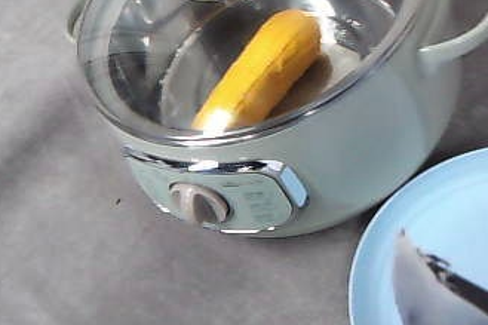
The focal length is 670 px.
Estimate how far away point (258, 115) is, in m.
0.46
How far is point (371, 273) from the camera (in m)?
0.42
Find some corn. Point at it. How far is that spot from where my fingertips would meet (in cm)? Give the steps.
Where the fingertips would meet: pixel (167, 264), depth ≈ 13.4 cm
Corn: pixel (282, 48), depth ≈ 46.3 cm
Ahead = object depth − fingertip depth = 46.3 − 13.4 = 32.9 cm
Right of the fingertips ≈ 8.0 cm
Down from the fingertips ≈ -8.7 cm
Distance = √(ahead² + right² + down²) = √(32.9² + 8.0² + (-8.7)²) = 35.0 cm
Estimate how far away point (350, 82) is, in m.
0.36
